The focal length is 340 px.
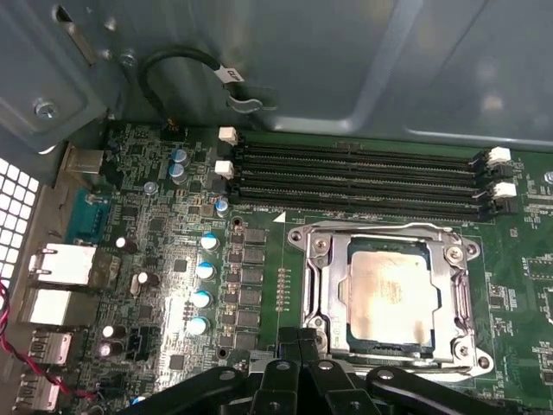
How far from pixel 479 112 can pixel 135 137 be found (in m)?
0.189

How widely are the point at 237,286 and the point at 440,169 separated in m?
0.132

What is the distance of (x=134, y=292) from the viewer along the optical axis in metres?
0.169

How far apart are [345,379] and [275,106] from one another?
0.456 feet

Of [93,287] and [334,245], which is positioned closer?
[93,287]

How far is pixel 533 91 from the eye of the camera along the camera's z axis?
15.7cm

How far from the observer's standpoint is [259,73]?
164 mm

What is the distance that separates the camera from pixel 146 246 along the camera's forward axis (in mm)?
180

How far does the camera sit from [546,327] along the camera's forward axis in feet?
0.561

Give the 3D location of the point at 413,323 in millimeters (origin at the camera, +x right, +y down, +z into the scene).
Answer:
(66, 54, 163)

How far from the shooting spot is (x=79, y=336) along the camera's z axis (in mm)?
158

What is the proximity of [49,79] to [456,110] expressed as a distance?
182 millimetres

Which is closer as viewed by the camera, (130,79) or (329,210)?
(130,79)

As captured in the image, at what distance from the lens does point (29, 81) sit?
0.116 m

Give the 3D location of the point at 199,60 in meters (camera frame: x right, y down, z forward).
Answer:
(-0.033, -0.067, 0.151)

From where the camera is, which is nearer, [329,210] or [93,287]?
[93,287]

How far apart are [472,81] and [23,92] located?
181mm

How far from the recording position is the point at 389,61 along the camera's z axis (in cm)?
14.8

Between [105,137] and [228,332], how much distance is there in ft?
0.429

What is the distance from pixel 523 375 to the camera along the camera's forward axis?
0.164 meters

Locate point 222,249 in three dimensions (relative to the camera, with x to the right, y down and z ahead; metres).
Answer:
(-0.027, 0.020, 0.180)
